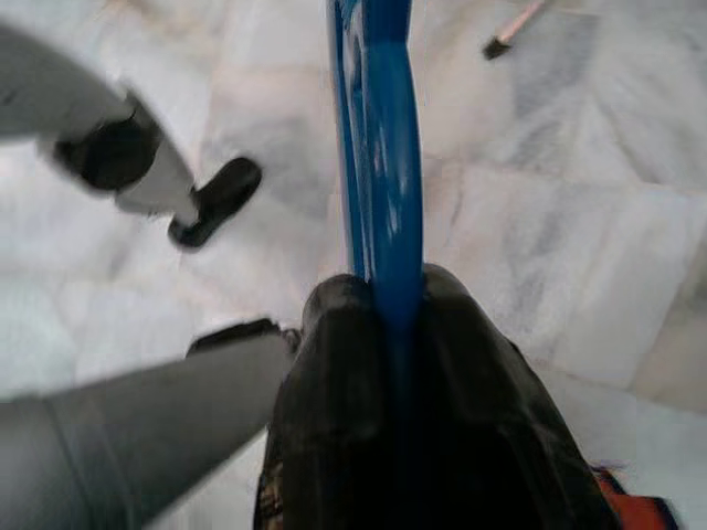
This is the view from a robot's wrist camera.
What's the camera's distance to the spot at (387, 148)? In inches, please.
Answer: about 2.7 inches
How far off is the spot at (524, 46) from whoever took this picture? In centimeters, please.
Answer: about 71.0 centimeters
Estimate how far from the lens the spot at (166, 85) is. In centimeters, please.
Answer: about 81.0 centimeters
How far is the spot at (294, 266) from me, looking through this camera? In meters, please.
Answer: about 0.754 meters
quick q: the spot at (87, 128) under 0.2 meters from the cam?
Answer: nope
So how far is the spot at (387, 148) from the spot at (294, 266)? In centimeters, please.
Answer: about 69.4 centimeters
